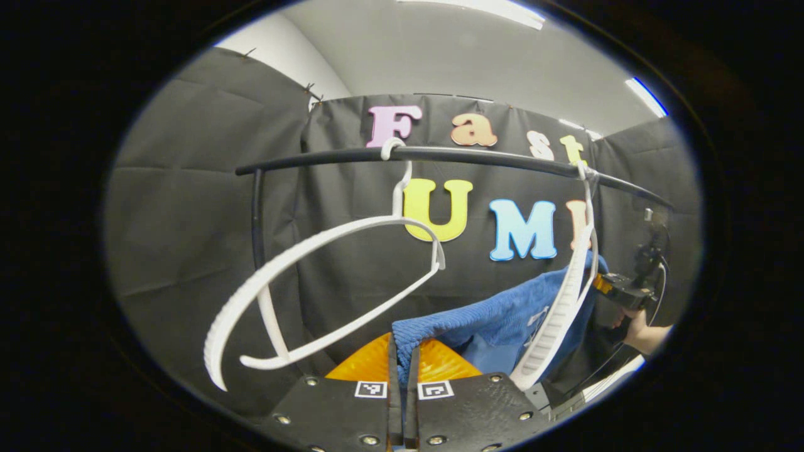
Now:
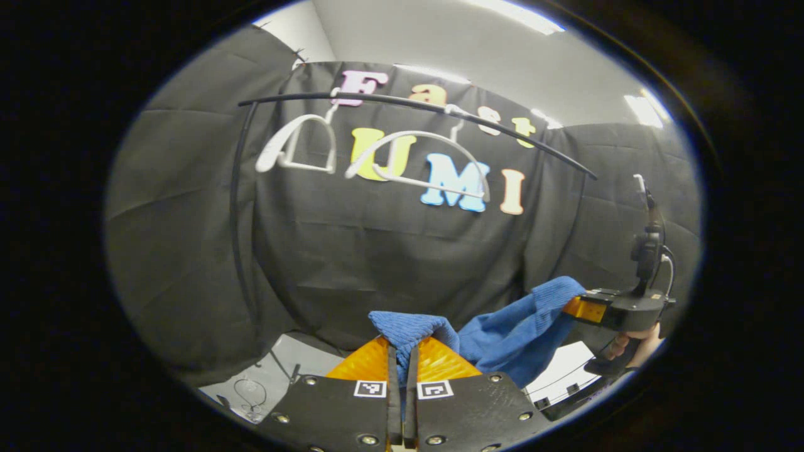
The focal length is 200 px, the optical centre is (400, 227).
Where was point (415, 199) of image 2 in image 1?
[483, 258]
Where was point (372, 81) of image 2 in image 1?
[405, 118]
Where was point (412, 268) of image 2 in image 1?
hidden
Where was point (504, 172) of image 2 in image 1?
[568, 205]
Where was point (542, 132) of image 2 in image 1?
[588, 148]
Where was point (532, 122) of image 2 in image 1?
[577, 139]
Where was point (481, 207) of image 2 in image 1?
[553, 252]
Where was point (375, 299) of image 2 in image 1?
hidden
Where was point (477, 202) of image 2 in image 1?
[548, 248]
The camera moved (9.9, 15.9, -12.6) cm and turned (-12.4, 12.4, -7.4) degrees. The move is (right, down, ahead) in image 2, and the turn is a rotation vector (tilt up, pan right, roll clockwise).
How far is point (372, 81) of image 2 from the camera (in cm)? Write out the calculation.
In image 1: (405, 118)
Lens distortion: too large to triangulate
Depth ≈ 90.0 cm
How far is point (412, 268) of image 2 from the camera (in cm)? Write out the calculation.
In image 1: hidden, so can't triangulate
Depth ≈ 102.3 cm
